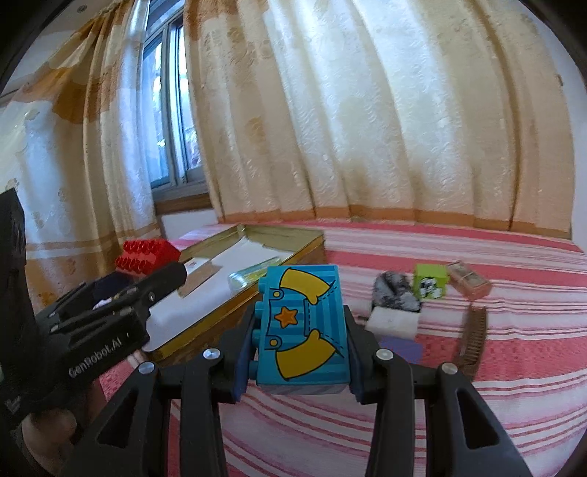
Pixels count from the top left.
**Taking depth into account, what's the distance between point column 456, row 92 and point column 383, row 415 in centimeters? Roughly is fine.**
Around 54 cm.

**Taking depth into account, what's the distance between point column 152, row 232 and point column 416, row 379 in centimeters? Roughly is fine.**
Around 107 cm.

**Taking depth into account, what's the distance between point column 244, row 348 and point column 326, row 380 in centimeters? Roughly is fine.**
Around 4 cm.

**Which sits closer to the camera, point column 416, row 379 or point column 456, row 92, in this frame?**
The nearer one is point column 416, row 379.

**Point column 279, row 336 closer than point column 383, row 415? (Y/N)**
N

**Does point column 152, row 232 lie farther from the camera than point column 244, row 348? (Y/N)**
Y

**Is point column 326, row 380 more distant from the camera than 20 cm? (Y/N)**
N

